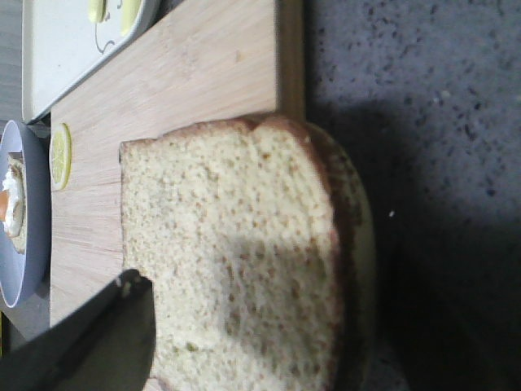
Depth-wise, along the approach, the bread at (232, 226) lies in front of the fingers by 1.0 inches.
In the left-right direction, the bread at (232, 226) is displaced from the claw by 0.5 inches left.
